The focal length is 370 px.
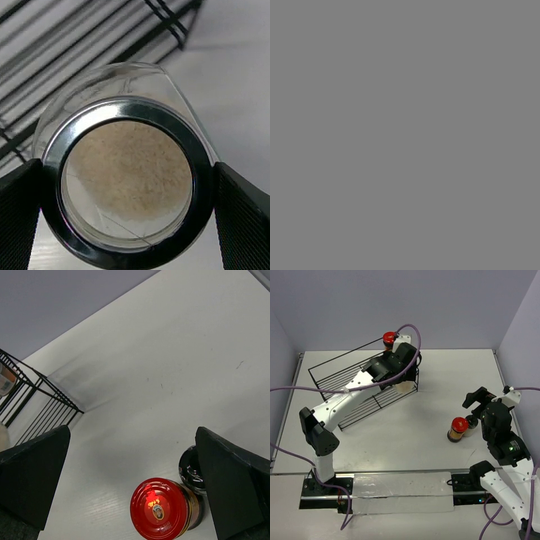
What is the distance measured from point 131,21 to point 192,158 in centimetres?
29.7

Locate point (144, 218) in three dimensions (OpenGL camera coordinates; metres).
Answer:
(0.004, -0.032, -0.142)

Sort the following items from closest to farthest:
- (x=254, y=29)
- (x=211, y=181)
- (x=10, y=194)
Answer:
(x=10, y=194)
(x=211, y=181)
(x=254, y=29)

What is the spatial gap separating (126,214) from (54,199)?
0.090 feet

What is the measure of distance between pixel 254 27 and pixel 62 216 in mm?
340

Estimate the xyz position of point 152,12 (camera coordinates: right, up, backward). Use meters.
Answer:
(0.019, 0.134, -0.398)

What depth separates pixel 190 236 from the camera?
0.138m

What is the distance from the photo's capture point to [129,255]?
139 millimetres

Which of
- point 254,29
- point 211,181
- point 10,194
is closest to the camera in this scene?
point 10,194

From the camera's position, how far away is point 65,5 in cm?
40.1

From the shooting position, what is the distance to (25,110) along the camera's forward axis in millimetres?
402

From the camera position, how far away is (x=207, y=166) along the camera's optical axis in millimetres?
135

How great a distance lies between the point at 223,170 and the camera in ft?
0.432

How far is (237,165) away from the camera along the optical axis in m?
0.400

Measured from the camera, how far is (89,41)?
40.1 cm

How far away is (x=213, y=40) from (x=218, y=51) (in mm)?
13

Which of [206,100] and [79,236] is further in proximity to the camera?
[206,100]

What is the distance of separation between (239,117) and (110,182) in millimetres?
289

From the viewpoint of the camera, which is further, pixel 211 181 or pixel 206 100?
pixel 206 100

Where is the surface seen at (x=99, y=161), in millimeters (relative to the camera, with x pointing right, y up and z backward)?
(-14, -10, -140)

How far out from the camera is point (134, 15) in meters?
0.398

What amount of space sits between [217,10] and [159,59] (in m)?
0.085

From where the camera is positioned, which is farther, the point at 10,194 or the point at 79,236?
the point at 79,236
